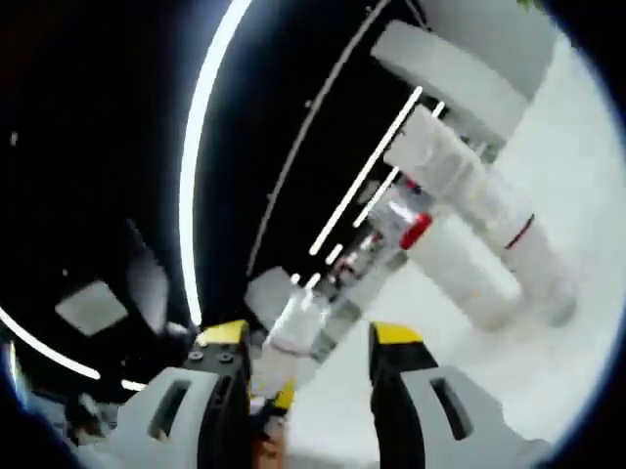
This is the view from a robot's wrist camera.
The distance from the camera to the surface at <162, 243> is 2.3 m.
Out of the surface at <469, 340> and the surface at <384, 361>, the one further from the camera is the surface at <469, 340>.
From where the picture was taken, the surface at <346, 304> is about 3.5 m away.
The direct distance between the surface at <346, 304> and the surface at <476, 319> works out to 3.6 m.
Of the two, the surface at <223, 186> and the surface at <476, 319>, the farther is the surface at <223, 186>.
The segment joining the surface at <199, 234> and the surface at <384, 361> has a length of 3.3 m.
